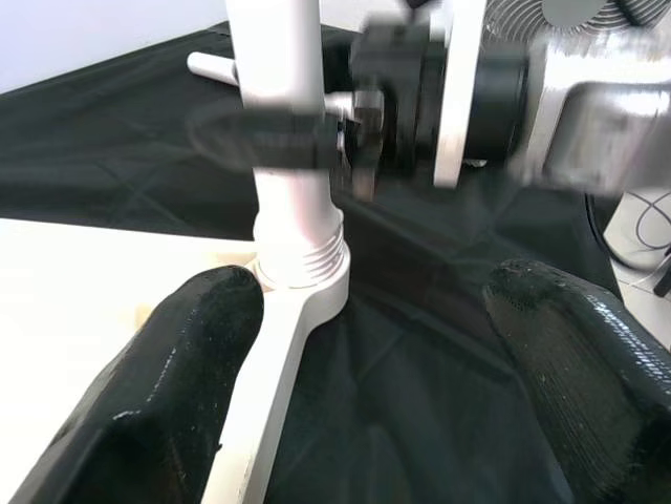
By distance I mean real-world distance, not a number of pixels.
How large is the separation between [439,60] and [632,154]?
7.3 cm

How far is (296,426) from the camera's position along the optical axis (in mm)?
223

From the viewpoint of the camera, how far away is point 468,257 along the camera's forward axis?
0.31 meters

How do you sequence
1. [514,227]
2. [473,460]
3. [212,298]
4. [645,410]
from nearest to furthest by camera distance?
[645,410], [212,298], [473,460], [514,227]

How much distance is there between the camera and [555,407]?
2.87 inches

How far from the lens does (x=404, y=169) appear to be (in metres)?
0.17

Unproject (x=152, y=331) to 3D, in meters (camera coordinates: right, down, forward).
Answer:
(-0.029, 0.013, 0.068)

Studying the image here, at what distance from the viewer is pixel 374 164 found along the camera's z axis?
0.16m

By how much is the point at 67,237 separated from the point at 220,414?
9.08 inches

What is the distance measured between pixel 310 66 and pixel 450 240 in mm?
190

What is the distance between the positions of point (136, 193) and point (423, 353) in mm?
248

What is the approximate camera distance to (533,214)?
33.3 cm

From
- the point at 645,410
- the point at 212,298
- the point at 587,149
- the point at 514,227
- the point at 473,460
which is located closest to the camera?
the point at 645,410

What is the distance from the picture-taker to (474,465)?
211mm

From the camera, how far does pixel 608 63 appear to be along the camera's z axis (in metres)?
0.14

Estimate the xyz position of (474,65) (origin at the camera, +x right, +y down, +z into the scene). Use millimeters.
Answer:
(47, -63, 143)

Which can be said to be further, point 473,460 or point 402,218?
point 402,218

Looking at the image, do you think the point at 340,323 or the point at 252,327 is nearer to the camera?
the point at 252,327

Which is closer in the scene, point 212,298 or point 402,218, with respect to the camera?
point 212,298

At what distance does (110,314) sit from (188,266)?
0.05 m

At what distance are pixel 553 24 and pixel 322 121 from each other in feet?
1.37

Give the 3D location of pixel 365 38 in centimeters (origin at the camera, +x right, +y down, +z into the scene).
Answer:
(1.1, -7.9, 15.8)

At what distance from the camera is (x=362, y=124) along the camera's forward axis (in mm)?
157
